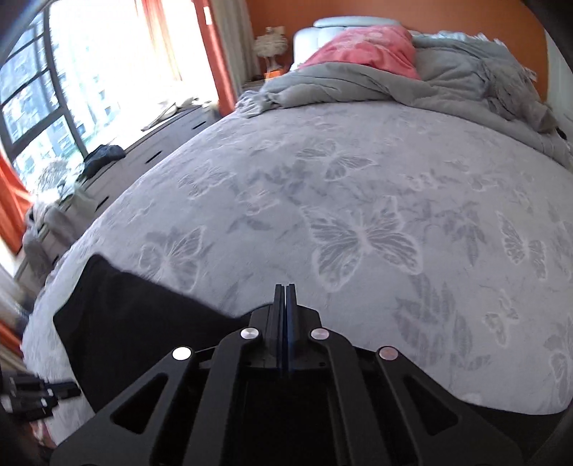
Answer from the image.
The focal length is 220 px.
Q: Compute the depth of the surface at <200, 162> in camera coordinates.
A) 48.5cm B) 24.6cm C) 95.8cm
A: A
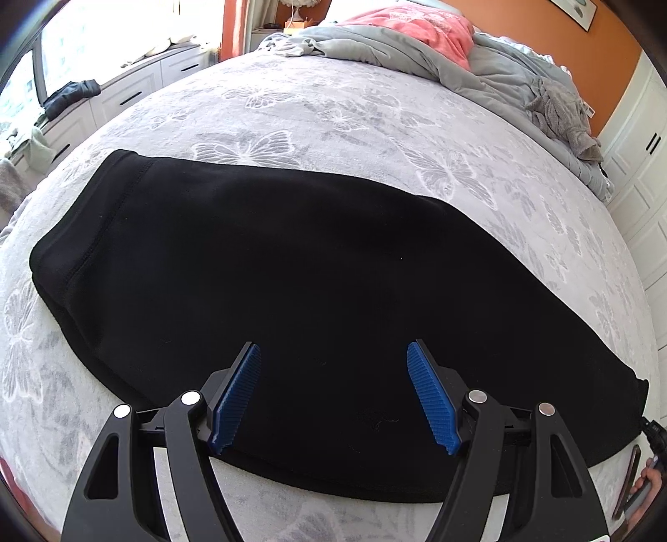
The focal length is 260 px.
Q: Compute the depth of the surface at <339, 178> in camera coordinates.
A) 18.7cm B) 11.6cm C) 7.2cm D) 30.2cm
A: A
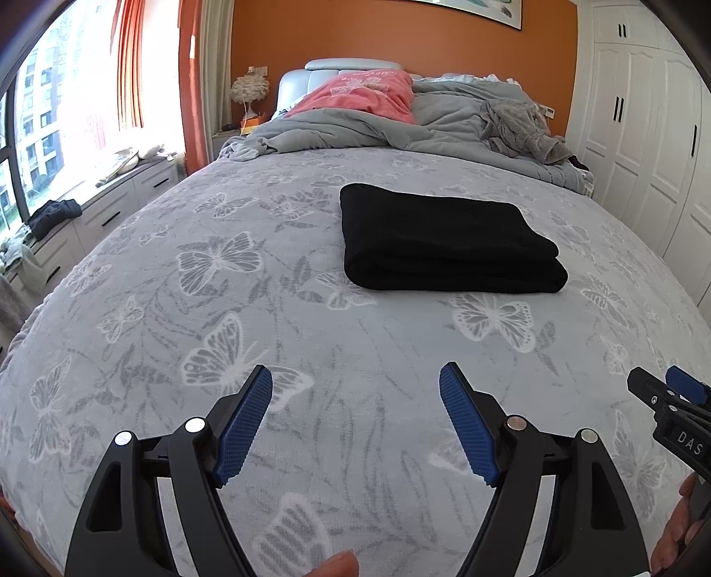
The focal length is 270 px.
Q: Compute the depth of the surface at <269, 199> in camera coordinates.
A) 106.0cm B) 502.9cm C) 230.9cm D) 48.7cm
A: D
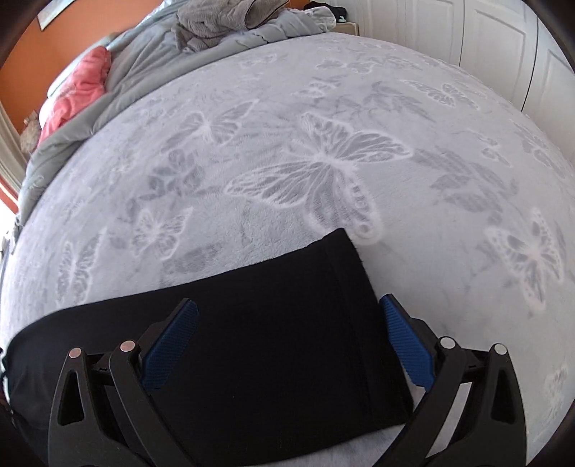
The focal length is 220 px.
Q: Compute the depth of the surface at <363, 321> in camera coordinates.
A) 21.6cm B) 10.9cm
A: B
